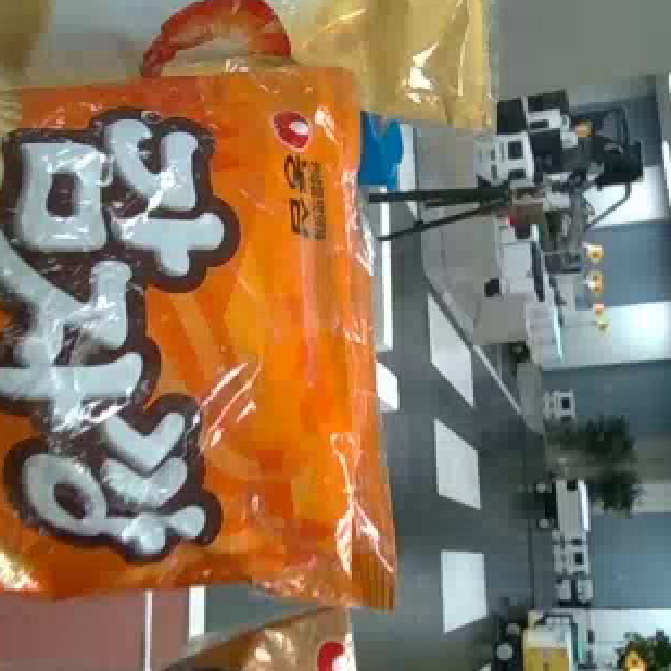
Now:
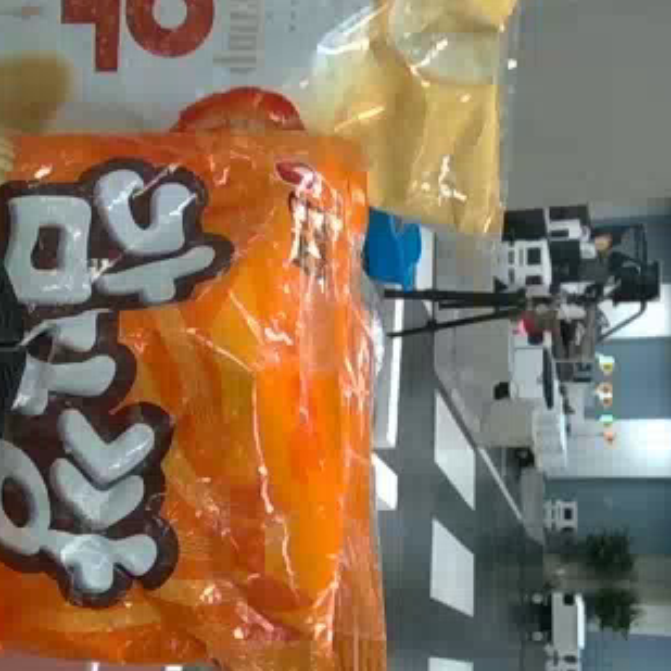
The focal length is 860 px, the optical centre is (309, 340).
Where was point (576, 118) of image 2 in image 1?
[550, 2]
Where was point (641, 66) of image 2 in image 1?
out of view
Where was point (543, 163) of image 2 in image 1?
[519, 53]
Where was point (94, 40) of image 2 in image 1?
out of view
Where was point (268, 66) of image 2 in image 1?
out of view
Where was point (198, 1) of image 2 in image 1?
out of view
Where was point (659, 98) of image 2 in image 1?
out of view
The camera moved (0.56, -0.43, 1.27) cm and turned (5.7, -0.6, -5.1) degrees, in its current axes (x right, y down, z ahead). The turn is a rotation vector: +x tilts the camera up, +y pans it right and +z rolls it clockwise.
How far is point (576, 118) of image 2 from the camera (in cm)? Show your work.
Match in image 1: (550, 2)
Lens distortion: small
Corrected for the turn = (550, 2) rotated by (-5.7, 0.6, 5.1) degrees = (576, 119)
Shift in y = 119 − 118 = 1 px, too small to triangulate
Depth ≈ 194.9 cm
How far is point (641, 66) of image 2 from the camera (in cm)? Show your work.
Match in image 1: out of view, so can't triangulate
Depth ≈ 179.0 cm
